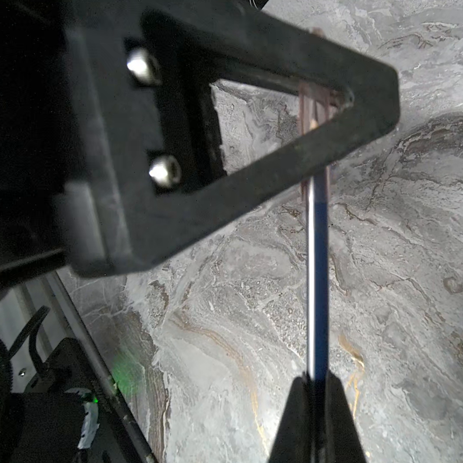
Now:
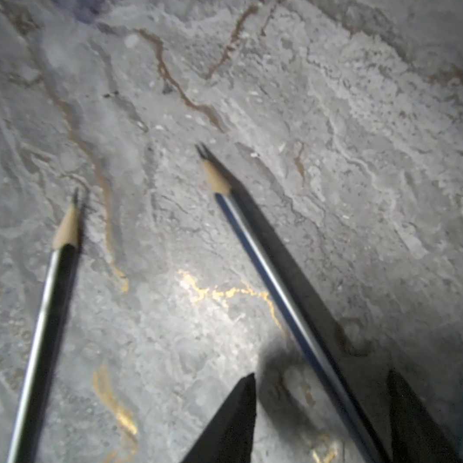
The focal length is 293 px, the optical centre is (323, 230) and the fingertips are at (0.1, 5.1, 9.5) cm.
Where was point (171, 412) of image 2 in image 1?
[377, 344]
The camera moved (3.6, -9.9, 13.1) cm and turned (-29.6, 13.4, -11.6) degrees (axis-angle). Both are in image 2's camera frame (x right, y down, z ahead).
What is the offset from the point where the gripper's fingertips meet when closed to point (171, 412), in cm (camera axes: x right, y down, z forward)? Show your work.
Same point in image 1: (377, 344)
Lens distortion: small
With the camera's turn undone = (377, 344) rotated by (29.6, -13.4, 11.6) degrees = (298, 188)
Shift in y = 188 - 412 = -224 px
Pixels from centre = 188 - 230 = -42 px
Depth = (focal length * move down - pixels from centre * move ahead) / shift = (293 * (-9.9) - (-42) * 13.1) / (-224) = (-2900.7 - (-550.2)) / (-224) = -2350.5 / (-224) = 10.5 cm
Right of the camera: about -5.5 cm
Down from the camera: about 6.1 cm
From the fingertips = (right, down, depth) - fingertips = (-5.5, 6.1, 10.5) - (0.1, 5.1, 9.5) = (-5.6, 1.0, 1.0) cm
Between the fingers? no
